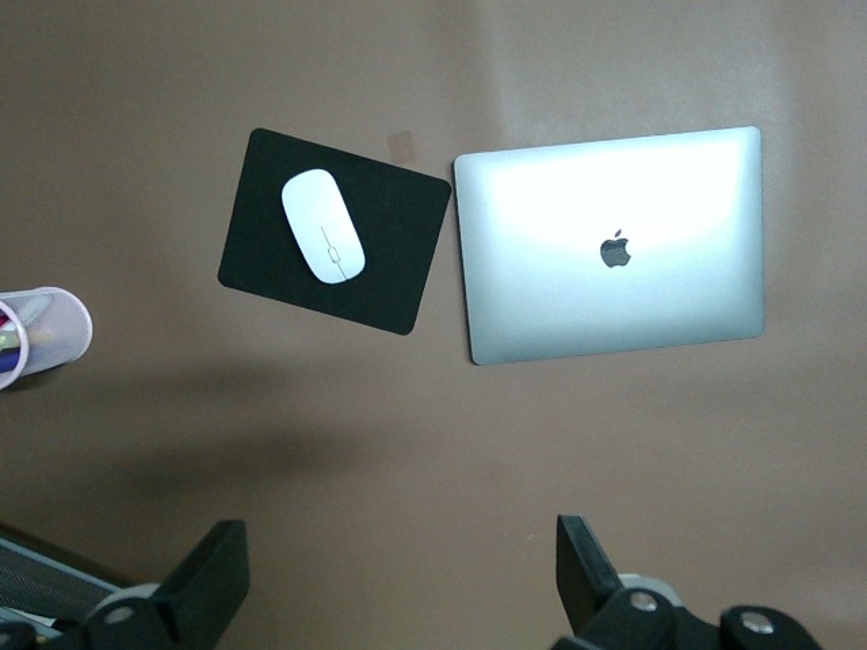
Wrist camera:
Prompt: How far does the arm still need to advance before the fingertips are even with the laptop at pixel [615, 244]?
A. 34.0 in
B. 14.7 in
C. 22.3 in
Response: B

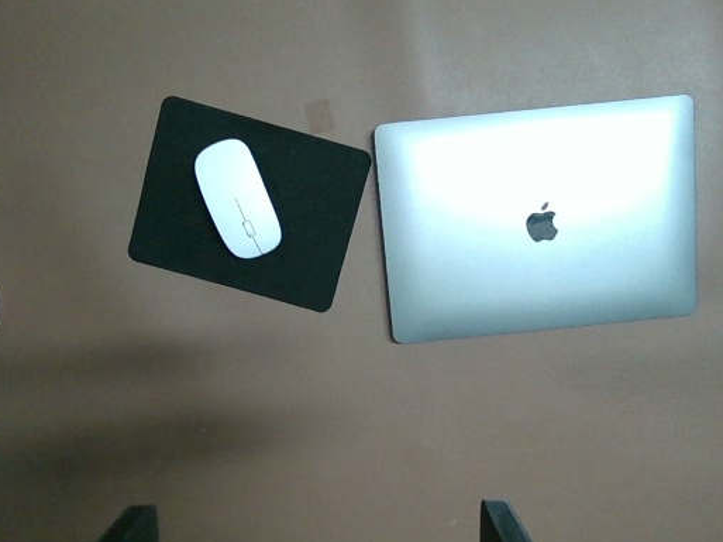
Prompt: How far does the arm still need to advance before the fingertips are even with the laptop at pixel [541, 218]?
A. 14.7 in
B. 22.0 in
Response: A

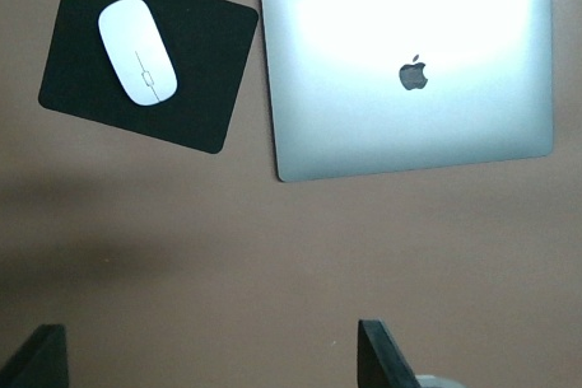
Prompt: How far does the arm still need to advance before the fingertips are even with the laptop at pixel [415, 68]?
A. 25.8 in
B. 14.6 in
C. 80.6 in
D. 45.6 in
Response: B

